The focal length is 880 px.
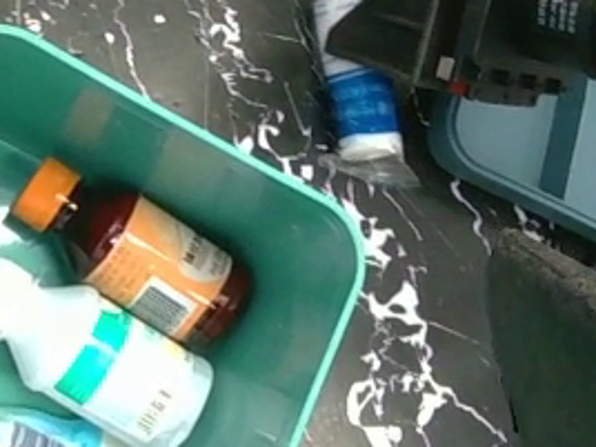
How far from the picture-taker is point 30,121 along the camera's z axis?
331 mm

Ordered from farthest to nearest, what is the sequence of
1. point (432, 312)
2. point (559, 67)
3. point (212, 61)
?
1. point (432, 312)
2. point (212, 61)
3. point (559, 67)

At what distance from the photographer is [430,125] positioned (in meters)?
0.449

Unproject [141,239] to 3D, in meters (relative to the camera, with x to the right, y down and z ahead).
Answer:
(-0.063, 0.006, 0.347)

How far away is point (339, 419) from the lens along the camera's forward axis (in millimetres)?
425

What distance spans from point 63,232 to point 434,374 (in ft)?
0.662

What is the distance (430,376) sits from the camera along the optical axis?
17.62 inches

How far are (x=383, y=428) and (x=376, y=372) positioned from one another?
2.6cm

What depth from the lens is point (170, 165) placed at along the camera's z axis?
0.315 metres

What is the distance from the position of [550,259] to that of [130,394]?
24.1 centimetres

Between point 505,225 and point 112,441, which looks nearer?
point 112,441

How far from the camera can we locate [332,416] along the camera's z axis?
423 mm

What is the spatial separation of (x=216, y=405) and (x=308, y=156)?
137 mm

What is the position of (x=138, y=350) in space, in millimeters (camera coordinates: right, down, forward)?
(-62, 49, 343)

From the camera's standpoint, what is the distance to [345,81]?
42.2 cm

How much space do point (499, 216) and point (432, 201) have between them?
0.042 meters

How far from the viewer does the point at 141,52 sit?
404mm

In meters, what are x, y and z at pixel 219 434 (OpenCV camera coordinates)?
(-0.031, 0.080, 0.340)

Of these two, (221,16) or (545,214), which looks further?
(545,214)

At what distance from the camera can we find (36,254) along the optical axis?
37.0 centimetres

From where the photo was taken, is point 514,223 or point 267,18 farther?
point 514,223

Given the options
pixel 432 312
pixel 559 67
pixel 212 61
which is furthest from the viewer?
pixel 432 312

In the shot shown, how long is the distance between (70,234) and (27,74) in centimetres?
8.4
